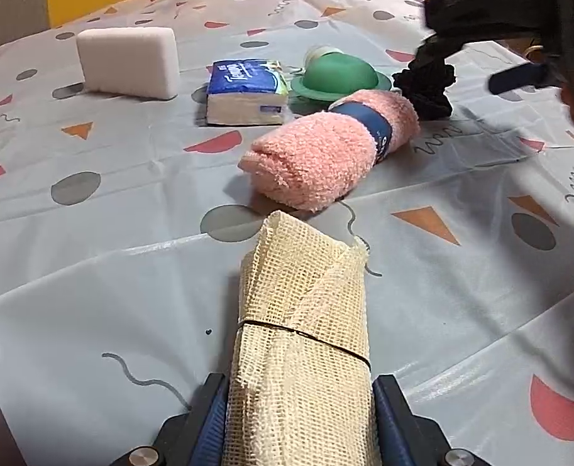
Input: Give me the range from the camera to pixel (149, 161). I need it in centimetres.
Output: 21.9 cm
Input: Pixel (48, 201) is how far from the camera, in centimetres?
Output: 18.9 cm
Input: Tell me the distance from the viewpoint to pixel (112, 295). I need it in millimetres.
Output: 145 mm
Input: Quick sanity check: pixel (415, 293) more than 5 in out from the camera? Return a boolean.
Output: true
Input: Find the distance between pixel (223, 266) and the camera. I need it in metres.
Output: 0.161 m
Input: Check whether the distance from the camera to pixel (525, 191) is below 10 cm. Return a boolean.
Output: false
